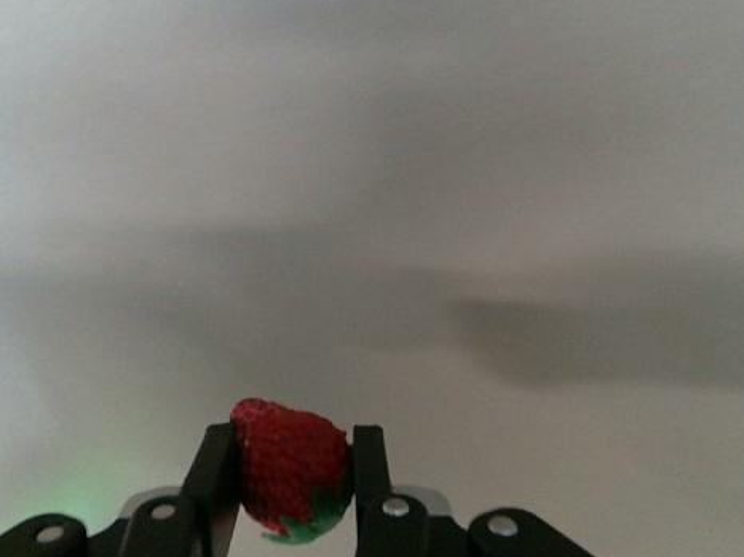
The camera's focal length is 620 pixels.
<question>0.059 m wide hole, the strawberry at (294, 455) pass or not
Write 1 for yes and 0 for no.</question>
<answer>1</answer>
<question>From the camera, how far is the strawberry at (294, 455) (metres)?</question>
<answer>0.140 m</answer>
